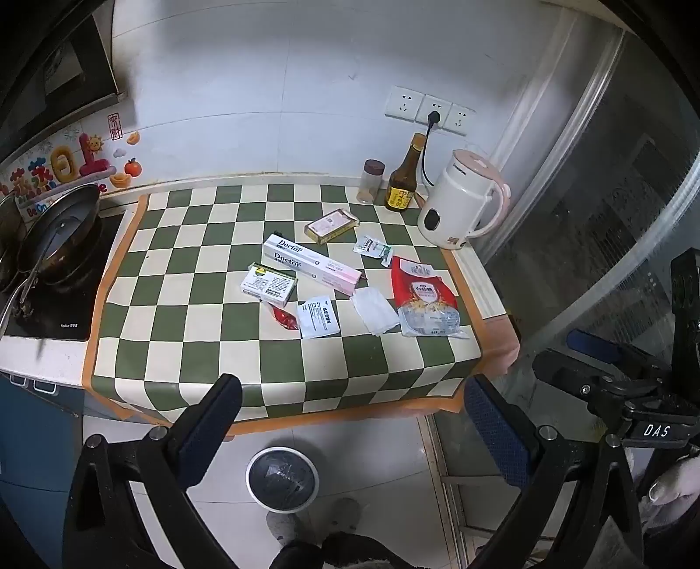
[INFO] the checkered counter at pixel (184, 346) to the point at (168, 283) dist: 149mm.
[INFO] direct distance the point at (412, 430)–the folded tissue at pixel (376, 311): 921mm.
[INFO] est. distance the red sachet at pixel (285, 318) to the spice jar at pixel (371, 180): 421mm.
[INFO] the folded tissue at pixel (376, 311) distance from lens: 515mm.
[INFO] nearer the camera, the checkered counter at pixel (184, 346) or the point at (290, 509): The checkered counter at pixel (184, 346).
[INFO] depth reading for the yellow-pink box at pixel (331, 224): 615mm.
[INFO] the white-pink kettle at pixel (462, 199) or the sauce bottle at pixel (405, 175) in front: The white-pink kettle.
[INFO] distance camera to the small green-white box at pixel (268, 285): 481mm.
